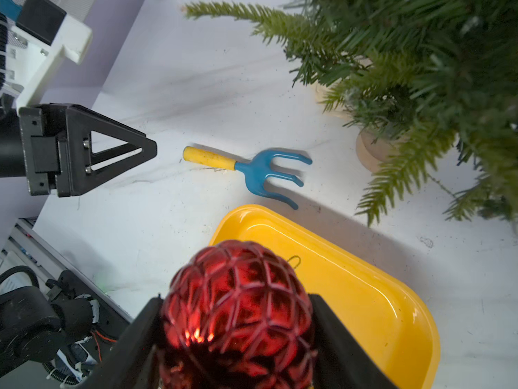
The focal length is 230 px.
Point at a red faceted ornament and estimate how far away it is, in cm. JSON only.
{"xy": [236, 311], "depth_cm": 6.8}
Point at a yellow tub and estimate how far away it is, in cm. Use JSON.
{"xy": [387, 317], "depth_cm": 28.0}
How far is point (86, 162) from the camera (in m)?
0.206
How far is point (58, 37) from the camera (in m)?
0.198
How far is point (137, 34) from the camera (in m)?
0.593
